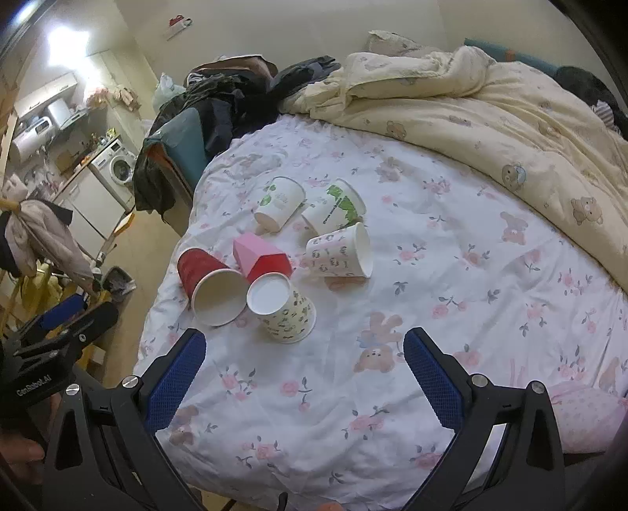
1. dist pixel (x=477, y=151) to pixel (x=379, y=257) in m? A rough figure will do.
0.28m
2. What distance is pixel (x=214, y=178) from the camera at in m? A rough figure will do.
0.60m
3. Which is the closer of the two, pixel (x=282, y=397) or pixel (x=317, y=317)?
pixel (x=282, y=397)
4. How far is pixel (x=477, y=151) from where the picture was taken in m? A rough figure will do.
0.32m
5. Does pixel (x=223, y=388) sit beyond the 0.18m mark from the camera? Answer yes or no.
yes
